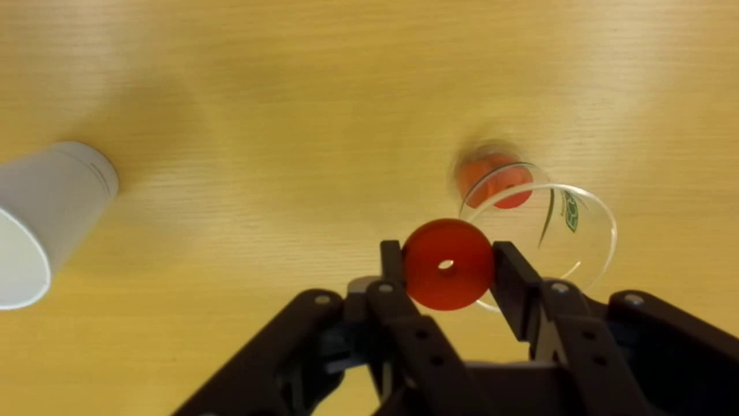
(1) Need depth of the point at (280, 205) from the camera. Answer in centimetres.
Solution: 35.9 cm
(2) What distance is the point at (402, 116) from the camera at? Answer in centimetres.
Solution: 31.8 cm
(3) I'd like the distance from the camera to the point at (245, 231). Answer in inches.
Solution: 14.7 in
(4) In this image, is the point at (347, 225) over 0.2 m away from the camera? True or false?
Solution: True
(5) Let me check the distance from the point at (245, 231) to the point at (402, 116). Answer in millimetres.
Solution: 170 mm
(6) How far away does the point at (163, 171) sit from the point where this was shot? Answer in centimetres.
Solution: 34.3 cm
